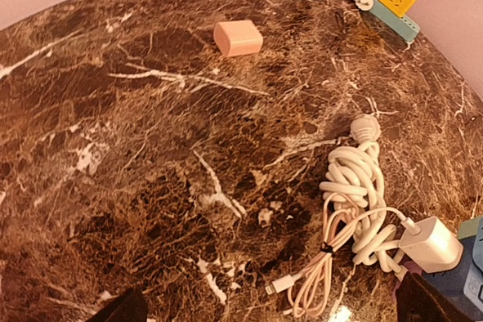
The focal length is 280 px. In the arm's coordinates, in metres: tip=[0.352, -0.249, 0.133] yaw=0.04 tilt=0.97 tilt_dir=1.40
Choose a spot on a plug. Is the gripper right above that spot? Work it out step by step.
Plug: pixel (435, 249)
Spot straight below the gripper: (214, 303)
Error right in the picture ≈ 0.158 m
Error up in the picture ≈ 0.027 m
Picture right, in the arm's axes = (cos(yaw), sin(yaw)) = (cos(0.04), sin(0.04)) = (0.999, 0.040)
Picture up, in the arm's axes = (-sin(yaw), cos(yaw)) = (-0.040, 0.999)
Move = error right * picture right + error up * picture up = 0.158 * (0.999, 0.040) + 0.027 * (-0.040, 0.999) = (0.157, 0.033) m
Target = tip + move = (0.352, -0.249) + (0.157, 0.033) = (0.509, -0.216) m
Length of the move = sqrt(0.157^2 + 0.033^2) = 0.160 m
Lined up (within 0.02 m)? 0.160 >= 0.02, so no
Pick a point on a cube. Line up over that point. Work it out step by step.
Cube: pixel (237, 38)
Spot straight below the gripper: (214, 303)
Error right in the picture ≈ 0.002 m
Error up in the picture ≈ 0.255 m
Picture right, in the arm's axes = (cos(yaw), sin(yaw)) = (cos(0.04), sin(0.04)) = (0.999, 0.040)
Picture up, in the arm's axes = (-sin(yaw), cos(yaw)) = (-0.040, 0.999)
Move = error right * picture right + error up * picture up = 0.002 * (0.999, 0.040) + 0.255 * (-0.040, 0.999) = (-0.008, 0.255) m
Target = tip + move = (0.352, -0.249) + (-0.008, 0.255) = (0.344, 0.006) m
Length of the move = sqrt((-0.008)^2 + 0.255^2) = 0.255 m
Lined up before moving (within 0.02 m)? 0.255 >= 0.02, so no
